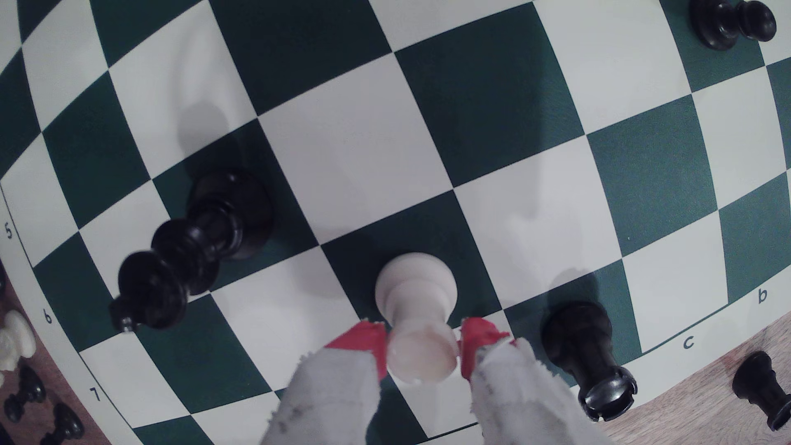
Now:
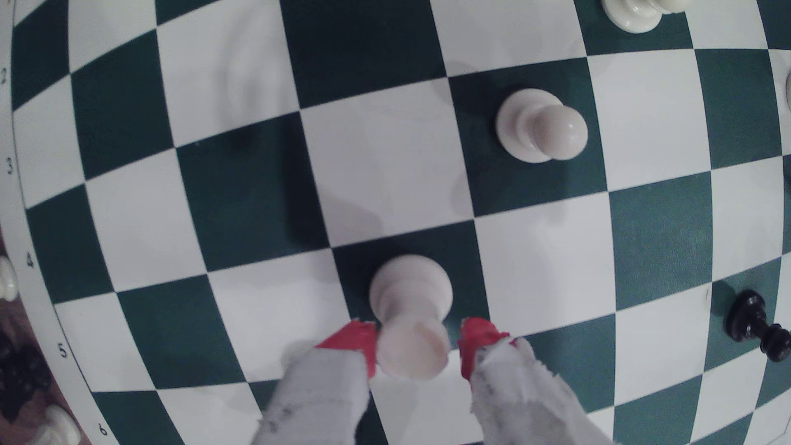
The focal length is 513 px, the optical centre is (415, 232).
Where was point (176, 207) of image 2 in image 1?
[85, 24]
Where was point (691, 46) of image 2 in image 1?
out of view
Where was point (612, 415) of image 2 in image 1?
[587, 148]
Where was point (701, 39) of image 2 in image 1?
out of view
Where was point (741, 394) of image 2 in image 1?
[759, 137]
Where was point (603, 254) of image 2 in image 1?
out of view
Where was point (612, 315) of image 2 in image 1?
[529, 6]
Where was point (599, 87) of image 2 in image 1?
out of view
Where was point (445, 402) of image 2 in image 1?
[357, 145]
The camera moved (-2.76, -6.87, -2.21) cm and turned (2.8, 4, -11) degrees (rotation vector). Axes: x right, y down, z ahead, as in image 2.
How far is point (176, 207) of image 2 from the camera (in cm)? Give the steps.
Same point in image 1: (85, 24)
Lens distortion: too large to triangulate
Estimated depth ~ 12.4 cm
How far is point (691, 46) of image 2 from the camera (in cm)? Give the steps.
Same point in image 1: out of view, so can't triangulate
Estimated depth ~ 11.4 cm
